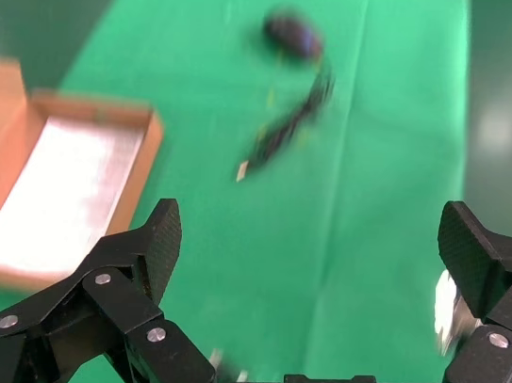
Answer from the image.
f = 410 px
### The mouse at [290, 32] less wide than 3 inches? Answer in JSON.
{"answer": true}

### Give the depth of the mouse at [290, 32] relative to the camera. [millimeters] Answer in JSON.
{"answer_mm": 564}

